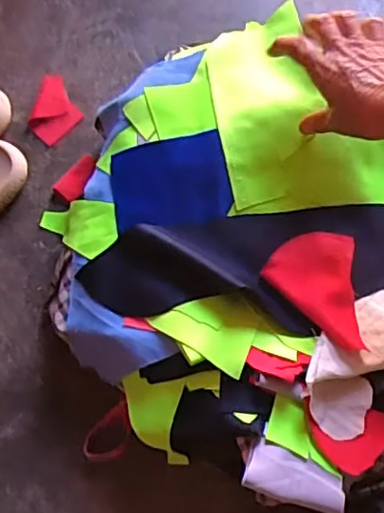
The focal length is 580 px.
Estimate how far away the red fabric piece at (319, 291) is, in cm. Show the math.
Edge pixels: (343, 234), (343, 350)
True span ~ 11.0 cm
Apparent span = 350 - 234 = 116 px
Depth = focal length * true span / apparent span = 580 * 11.0 / 116 = 55.0 cm
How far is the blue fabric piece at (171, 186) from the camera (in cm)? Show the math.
Edge pixels: (112, 195), (227, 172)
True span ~ 11.9 cm
Apparent span = sqrt((227 - 112)**2 + (195 - 172)**2) = 117 px
Depth = focal length * true span / apparent span = 580 * 11.9 / 117 = 59.0 cm
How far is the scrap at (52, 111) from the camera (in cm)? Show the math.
Edge pixels: (29, 128), (68, 94)
True span ~ 6.6 cm
Apparent span = sqrt((68 - 29)**2 + (128 - 94)**2) = 52 px
Depth = focal length * true span / apparent span = 580 * 6.6 / 52 = 73.6 cm
